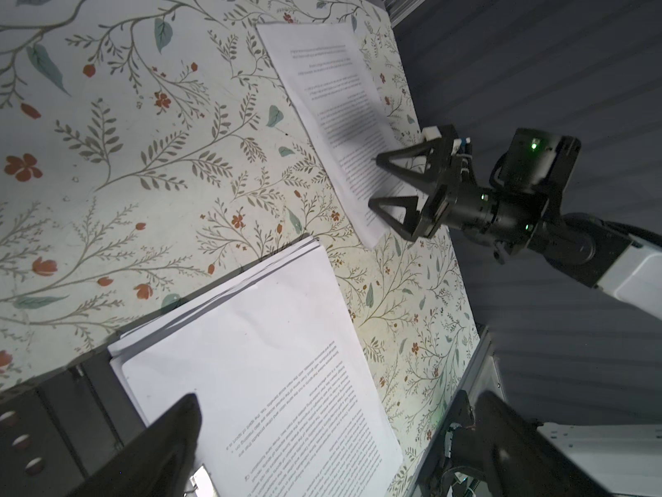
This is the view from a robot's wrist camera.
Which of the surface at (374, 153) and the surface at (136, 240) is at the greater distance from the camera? the surface at (374, 153)
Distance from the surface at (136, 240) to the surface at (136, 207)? 0.025 meters
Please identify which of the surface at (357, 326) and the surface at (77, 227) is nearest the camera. the surface at (77, 227)
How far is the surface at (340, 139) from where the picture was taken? 0.404 meters
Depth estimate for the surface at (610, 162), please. 0.465 meters
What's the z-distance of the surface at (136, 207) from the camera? 0.221 meters
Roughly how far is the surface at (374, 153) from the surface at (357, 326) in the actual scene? 0.261 meters
